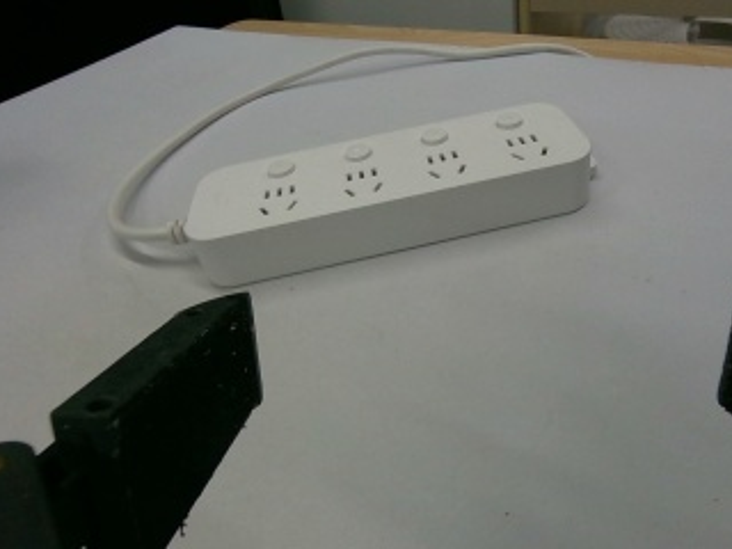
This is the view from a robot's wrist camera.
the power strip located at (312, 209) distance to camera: 233 mm
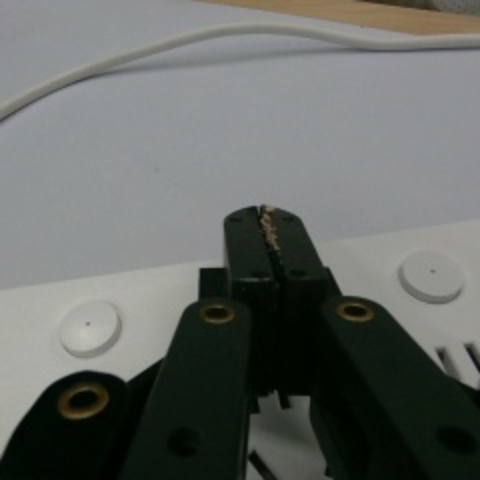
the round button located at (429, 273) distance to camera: 103 mm
